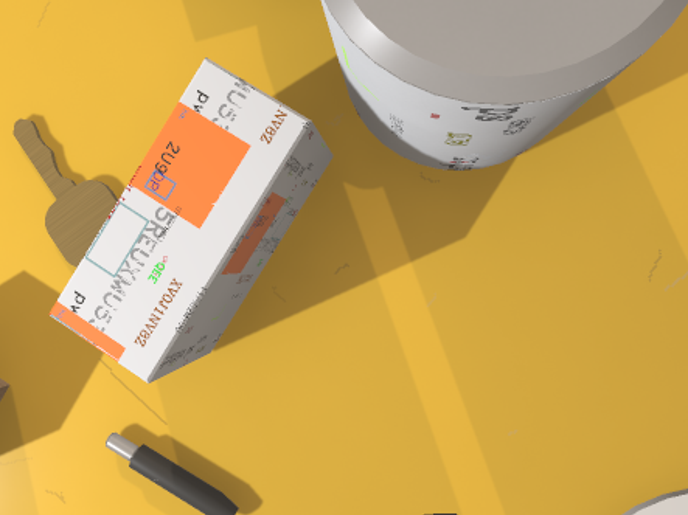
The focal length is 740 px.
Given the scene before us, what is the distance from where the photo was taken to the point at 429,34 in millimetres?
133

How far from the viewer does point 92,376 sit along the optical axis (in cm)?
25.1

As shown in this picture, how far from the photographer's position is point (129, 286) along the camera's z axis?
0.184 metres

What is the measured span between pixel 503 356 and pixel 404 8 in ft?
0.450

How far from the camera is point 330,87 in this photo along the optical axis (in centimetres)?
24.5

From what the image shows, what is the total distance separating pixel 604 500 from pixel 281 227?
0.429ft

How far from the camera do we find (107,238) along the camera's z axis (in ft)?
0.605

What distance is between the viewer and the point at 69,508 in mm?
251

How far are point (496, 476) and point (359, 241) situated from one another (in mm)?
86

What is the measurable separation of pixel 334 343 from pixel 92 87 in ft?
0.398

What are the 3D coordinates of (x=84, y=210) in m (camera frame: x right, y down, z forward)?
(-0.088, -0.016, 0.247)

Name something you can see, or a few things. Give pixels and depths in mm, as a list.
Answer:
- key [72,199]: 248 mm
- plug [174,478]: 240 mm
- box [193,225]: 183 mm

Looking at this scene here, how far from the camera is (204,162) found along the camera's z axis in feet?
0.600

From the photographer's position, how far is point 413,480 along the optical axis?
243 mm

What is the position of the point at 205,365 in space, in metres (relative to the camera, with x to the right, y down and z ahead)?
(-0.046, 0.036, 0.248)
